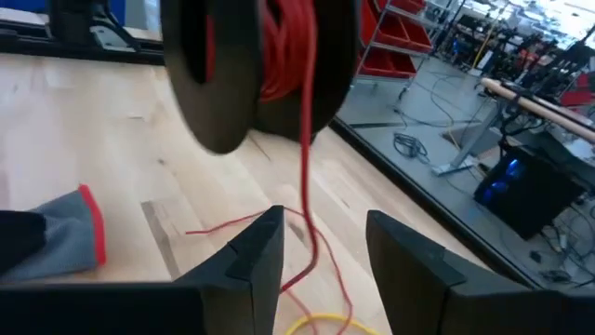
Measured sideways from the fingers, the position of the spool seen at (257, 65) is 20 mm left.
